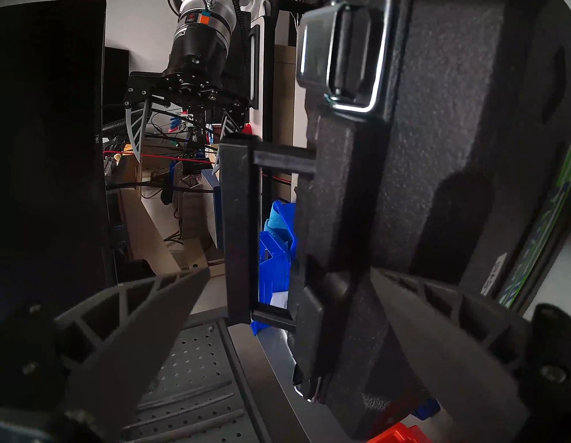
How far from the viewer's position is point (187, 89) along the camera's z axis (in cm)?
31.9

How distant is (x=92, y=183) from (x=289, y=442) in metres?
0.514

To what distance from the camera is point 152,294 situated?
94mm

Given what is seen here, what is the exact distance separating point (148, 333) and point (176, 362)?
543mm

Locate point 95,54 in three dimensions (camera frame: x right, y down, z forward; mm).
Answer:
(-341, -290, 424)

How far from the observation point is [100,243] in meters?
0.405

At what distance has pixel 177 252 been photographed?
1016mm

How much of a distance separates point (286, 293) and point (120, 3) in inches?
85.48

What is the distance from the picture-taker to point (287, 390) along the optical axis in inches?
18.61

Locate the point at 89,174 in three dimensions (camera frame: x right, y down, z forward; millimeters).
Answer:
(-307, -70, 407)

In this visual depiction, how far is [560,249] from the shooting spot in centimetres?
20.3

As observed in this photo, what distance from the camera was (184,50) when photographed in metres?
0.276

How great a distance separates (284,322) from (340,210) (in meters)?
0.097

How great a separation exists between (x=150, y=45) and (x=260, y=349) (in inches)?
80.33

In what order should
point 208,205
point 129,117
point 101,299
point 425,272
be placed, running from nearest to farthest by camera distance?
point 101,299 → point 425,272 → point 129,117 → point 208,205

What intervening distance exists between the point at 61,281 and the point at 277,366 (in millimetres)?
388

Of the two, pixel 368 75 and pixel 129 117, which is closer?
pixel 368 75

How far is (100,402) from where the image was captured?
6.9 centimetres

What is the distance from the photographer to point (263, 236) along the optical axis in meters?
0.592

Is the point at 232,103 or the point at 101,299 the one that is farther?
the point at 232,103

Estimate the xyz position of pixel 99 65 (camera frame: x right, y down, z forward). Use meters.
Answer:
(-0.330, -0.269, 0.426)

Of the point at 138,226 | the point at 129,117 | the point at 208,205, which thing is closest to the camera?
the point at 129,117

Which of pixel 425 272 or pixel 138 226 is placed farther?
pixel 138 226
